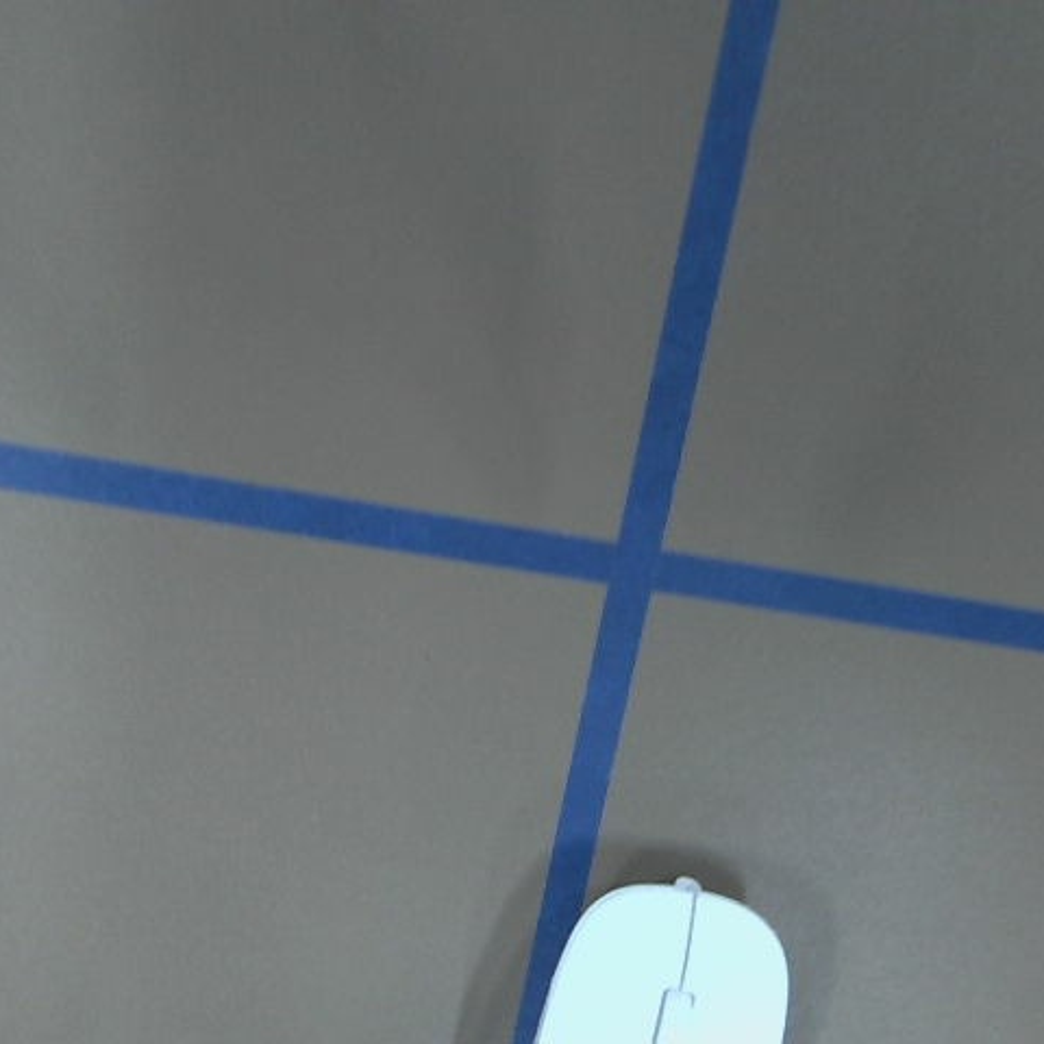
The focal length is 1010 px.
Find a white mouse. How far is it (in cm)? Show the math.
Position in the image: (666, 962)
Endpoints: (560, 961), (784, 961)
Span in pixels = 784 - 560 = 224 px
True span ≈ 5.3 cm
Distance from the camera = focal length · true span / span in pixels = 1010 · 5.3 / 224 = 23.9 cm
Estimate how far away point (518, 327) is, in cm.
21.2
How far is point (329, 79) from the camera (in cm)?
19.8
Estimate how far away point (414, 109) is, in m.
0.200
